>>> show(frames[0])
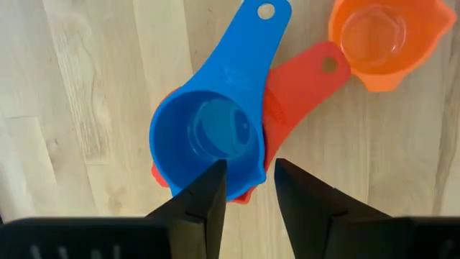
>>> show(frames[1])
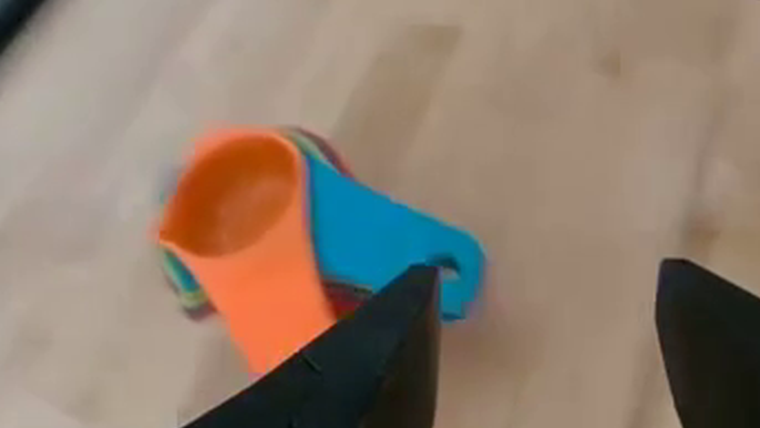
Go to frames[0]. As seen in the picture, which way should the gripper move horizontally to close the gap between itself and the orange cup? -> right
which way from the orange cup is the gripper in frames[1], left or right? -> right
